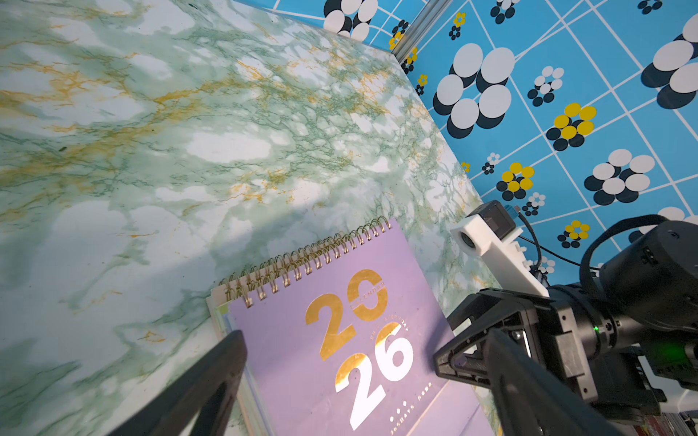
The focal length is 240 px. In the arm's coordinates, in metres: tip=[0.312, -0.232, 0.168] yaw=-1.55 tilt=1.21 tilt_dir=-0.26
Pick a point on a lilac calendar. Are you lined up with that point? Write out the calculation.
Lilac calendar: pixel (345, 336)
Spot straight below the gripper: (277, 364)
Error right in the image ≈ 0.045 m
Error up in the image ≈ 0.019 m
Image right, in the arm's axes = (cos(yaw), sin(yaw)) = (cos(-1.55), sin(-1.55)) = (0.021, -1.000)
Image up, in the arm's axes = (-sin(yaw), cos(yaw)) = (1.000, 0.021)
Move = error right × image right + error up × image up = 0.045 × (0.021, -1.000) + 0.019 × (1.000, 0.021) = (0.020, -0.045) m
New position = tip + move = (0.312, -0.232) + (0.020, -0.045) = (0.332, -0.277) m
Distance to move = √(0.020² + (-0.045)²) = 0.049 m
Lined up (within 0.02 m)? 0.049 ≥ 0.02, so no
